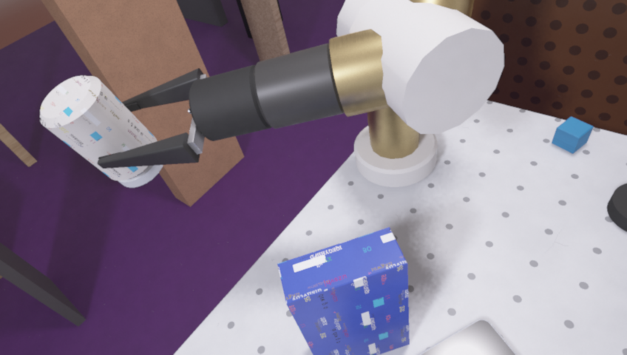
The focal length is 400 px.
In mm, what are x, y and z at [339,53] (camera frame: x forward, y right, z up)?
(323, 21, 100)

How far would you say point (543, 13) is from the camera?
708 millimetres

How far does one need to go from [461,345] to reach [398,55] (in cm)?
29.2

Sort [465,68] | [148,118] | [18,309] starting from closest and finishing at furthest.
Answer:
[465,68] → [148,118] → [18,309]

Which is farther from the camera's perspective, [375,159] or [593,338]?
[375,159]

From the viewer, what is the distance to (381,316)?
35.4 cm

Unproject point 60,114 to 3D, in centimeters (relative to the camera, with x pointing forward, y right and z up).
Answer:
(35.1, -22.1, 5.5)

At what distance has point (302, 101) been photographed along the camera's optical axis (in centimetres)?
33.8

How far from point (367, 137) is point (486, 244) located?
21.9 cm

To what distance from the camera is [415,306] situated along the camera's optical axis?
1.464 ft

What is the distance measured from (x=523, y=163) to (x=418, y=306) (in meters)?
0.260

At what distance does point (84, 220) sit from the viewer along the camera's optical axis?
1.984 metres

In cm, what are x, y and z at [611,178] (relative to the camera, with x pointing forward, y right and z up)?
(51.0, 37.9, -0.1)

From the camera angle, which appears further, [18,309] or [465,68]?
[18,309]

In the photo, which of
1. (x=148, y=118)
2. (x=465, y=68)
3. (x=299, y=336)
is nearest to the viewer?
(x=465, y=68)

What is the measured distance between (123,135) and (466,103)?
316mm

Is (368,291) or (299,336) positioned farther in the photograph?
(299,336)

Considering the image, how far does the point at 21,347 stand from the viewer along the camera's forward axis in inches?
61.91

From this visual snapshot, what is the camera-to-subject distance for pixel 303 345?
440 mm

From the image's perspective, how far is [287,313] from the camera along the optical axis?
468 millimetres

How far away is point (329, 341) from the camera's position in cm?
36.2

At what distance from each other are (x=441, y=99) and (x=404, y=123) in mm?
199

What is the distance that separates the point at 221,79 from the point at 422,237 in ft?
1.015
